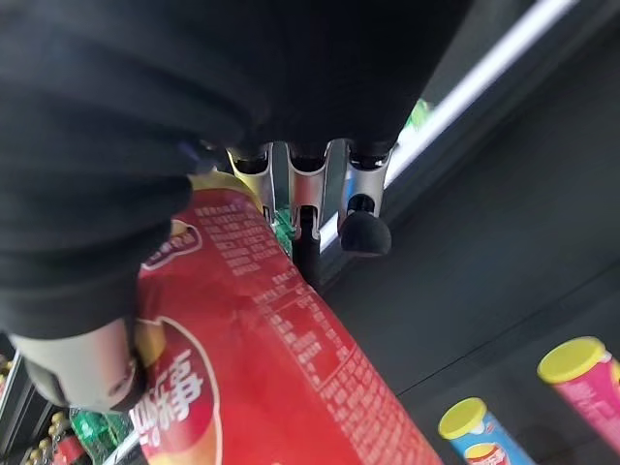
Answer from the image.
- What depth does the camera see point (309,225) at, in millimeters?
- I'd say 145 millimeters.
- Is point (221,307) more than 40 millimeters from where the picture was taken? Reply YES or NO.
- YES
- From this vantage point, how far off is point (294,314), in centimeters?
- Roughly 9.5 centimeters from the viewpoint.
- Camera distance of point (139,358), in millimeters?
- The depth is 82 millimeters.
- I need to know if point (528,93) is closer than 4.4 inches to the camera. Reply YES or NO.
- NO
